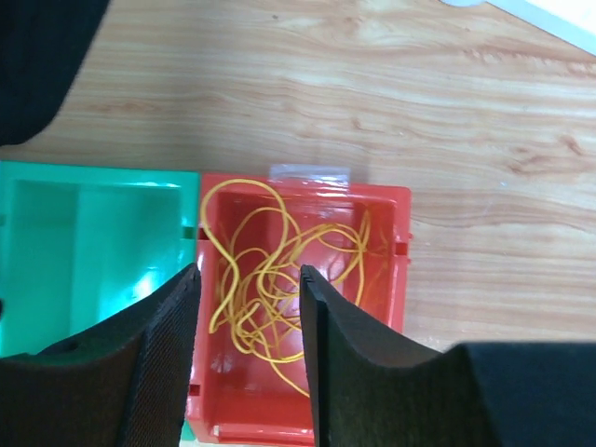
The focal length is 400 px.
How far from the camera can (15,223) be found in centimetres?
22.6

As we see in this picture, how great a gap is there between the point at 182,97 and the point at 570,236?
1.021 ft

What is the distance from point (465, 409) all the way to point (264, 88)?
0.299 m

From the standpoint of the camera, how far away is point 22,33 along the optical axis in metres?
0.273

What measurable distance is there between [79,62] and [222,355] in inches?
9.82

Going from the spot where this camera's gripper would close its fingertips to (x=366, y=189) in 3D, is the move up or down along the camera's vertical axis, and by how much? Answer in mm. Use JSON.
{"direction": "up", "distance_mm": 38}

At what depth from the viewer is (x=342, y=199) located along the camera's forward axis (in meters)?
0.232

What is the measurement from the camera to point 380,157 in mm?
308

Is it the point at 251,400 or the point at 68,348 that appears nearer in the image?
the point at 68,348

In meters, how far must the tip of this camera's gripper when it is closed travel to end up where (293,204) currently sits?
0.153

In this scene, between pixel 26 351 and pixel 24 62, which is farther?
pixel 24 62

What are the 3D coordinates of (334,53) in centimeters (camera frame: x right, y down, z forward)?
(2.7, -13.0, 30.7)

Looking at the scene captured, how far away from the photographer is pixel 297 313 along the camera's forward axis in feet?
0.971

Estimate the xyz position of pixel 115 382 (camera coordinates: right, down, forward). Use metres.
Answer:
(-0.027, 0.024, 0.058)

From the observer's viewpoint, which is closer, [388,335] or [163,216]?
[388,335]

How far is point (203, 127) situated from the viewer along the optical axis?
303 mm

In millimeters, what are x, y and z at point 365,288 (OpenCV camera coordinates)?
(44, 43, 269)

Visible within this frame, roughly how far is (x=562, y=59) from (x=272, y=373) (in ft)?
1.056

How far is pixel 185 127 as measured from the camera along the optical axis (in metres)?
0.303

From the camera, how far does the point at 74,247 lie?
0.963ft

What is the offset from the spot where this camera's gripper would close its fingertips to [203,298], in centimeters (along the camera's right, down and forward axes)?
(-3.6, 2.4, 7.5)

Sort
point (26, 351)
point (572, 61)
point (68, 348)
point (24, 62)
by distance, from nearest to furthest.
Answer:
point (68, 348) < point (26, 351) < point (24, 62) < point (572, 61)

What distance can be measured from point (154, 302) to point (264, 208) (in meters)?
0.188

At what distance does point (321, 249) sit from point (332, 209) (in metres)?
0.030

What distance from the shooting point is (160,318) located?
0.291 feet

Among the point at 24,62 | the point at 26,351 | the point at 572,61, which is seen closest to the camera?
the point at 26,351

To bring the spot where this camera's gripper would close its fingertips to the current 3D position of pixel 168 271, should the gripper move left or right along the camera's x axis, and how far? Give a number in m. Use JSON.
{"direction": "left", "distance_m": 0.082}
